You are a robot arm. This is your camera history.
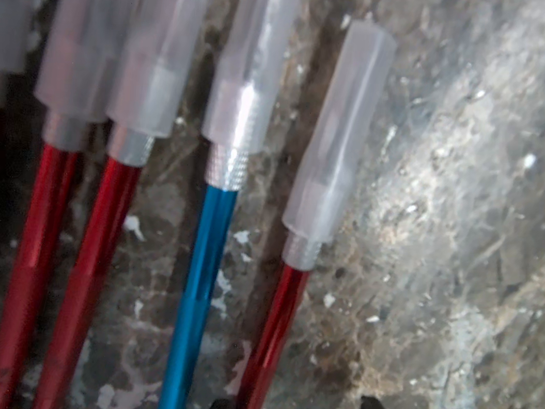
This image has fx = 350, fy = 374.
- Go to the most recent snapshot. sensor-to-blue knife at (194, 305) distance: 8.5 centimeters
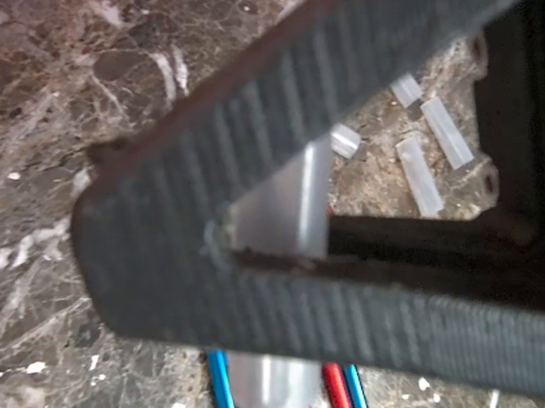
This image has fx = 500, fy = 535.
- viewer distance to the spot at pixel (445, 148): 29.4 centimeters
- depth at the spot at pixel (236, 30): 24.9 centimeters
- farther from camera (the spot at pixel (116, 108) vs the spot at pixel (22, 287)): the spot at pixel (116, 108)
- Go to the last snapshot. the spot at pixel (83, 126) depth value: 20.5 centimeters
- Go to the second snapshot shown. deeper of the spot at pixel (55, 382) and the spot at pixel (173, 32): the spot at pixel (173, 32)
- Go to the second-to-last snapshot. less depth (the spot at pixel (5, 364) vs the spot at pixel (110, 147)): the spot at pixel (110, 147)
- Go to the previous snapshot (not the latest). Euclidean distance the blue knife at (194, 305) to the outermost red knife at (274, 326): 2.1 centimeters
